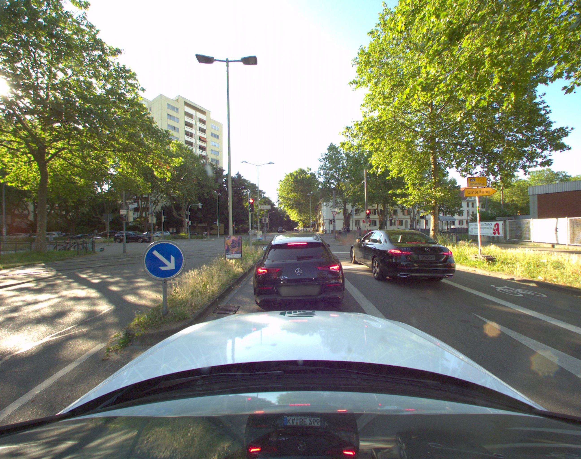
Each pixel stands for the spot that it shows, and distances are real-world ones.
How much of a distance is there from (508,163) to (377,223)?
45.5m

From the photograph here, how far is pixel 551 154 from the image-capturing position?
11.9 metres

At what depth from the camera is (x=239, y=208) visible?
61.1 metres

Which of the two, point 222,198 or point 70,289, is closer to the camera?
point 70,289

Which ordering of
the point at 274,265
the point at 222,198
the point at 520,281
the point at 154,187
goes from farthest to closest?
the point at 222,198, the point at 154,187, the point at 520,281, the point at 274,265

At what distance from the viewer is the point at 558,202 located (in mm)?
19058

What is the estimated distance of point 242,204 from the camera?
62268 millimetres

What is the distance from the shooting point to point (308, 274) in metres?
3.72

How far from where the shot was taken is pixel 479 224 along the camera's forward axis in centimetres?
2125

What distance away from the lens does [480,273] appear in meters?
7.25

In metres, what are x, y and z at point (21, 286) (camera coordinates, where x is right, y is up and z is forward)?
(-8.51, -1.78, 6.76)

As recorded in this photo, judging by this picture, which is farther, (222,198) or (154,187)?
(222,198)

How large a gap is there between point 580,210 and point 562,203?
1143 millimetres

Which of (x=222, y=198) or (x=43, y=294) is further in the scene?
(x=222, y=198)

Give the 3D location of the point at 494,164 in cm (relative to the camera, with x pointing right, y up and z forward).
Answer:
(1420, 445, 1544)

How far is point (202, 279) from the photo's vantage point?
17.2ft

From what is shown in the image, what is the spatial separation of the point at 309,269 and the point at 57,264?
14.9 meters

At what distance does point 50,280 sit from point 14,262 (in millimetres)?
7938

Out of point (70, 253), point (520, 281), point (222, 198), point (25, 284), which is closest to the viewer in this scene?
point (520, 281)

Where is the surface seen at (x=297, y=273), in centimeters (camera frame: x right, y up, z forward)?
(5, -75, 367)

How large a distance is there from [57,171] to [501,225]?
35.7 m

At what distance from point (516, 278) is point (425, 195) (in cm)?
889

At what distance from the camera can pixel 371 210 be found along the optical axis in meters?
58.5
